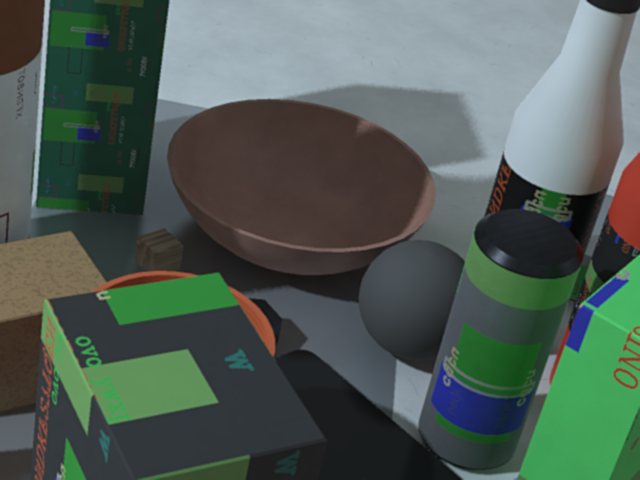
The camera sees the bowl at pixel (x=299, y=184) at a depth of 89.9 centimetres.
From where the picture was taken, the ball at pixel (x=410, y=297) is about 74.4 centimetres away.
Of the block at pixel (x=159, y=251) and the point at (x=484, y=138), the more distant from the viewpoint is the point at (x=484, y=138).
The can at pixel (x=498, y=337) and the bowl at pixel (x=299, y=184) sit about 26.5 centimetres from each other.
The difference in camera distance, the point at (x=473, y=296) minus the point at (x=598, y=378), is 10.1 centimetres.
